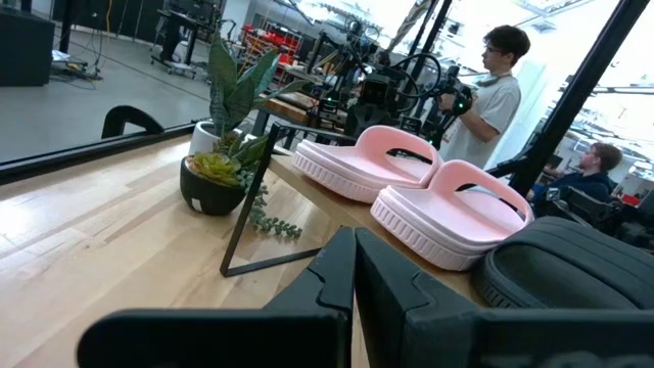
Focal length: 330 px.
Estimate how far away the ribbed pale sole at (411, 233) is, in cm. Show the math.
True size ≈ 8.0 cm
Edge pixels: (370, 211), (471, 265)
Size in the image = √((471 - 370)² + (265 - 211)²) = 115 px
Depth = focal length × true size / size in the image = 330 × 8.0 / 115 = 23.0 cm
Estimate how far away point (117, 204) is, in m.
0.415
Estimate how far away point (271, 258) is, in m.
0.447
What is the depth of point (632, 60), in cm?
316.6
